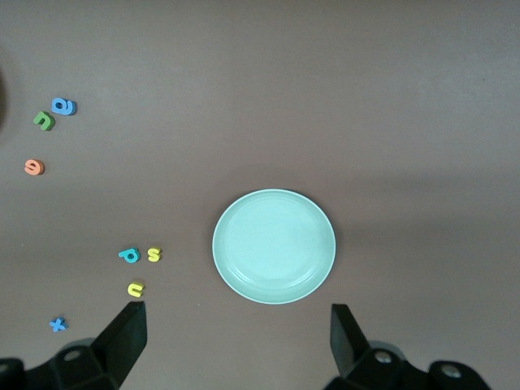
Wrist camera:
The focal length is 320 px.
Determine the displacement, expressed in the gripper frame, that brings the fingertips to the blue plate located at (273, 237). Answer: right by 3.3 cm, down by 5.1 cm, forward by 35.8 cm
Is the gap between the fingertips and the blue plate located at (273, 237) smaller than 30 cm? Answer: no
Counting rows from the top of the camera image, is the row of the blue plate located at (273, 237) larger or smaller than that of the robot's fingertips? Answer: smaller
